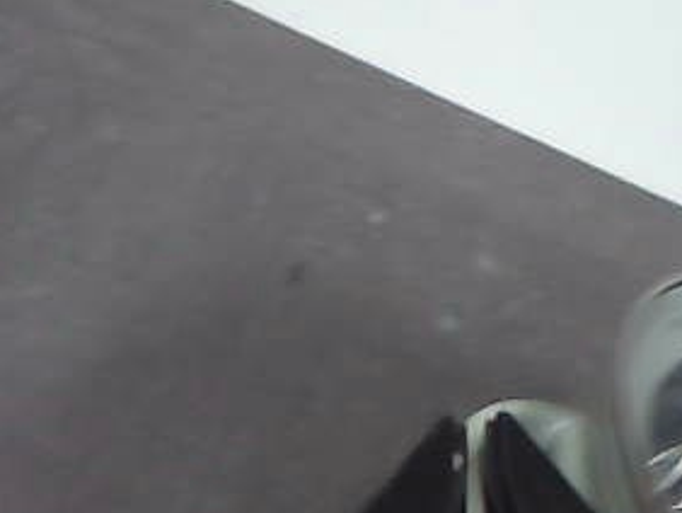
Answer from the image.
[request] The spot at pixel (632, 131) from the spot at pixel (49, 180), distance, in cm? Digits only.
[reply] 41.8
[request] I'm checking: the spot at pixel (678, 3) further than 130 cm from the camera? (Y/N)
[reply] N
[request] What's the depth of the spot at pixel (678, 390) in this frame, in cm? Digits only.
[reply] 32.0
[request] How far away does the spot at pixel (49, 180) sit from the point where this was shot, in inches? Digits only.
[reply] 20.1
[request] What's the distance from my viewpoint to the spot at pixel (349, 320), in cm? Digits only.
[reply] 50.7
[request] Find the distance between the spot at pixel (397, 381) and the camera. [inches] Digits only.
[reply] 19.0
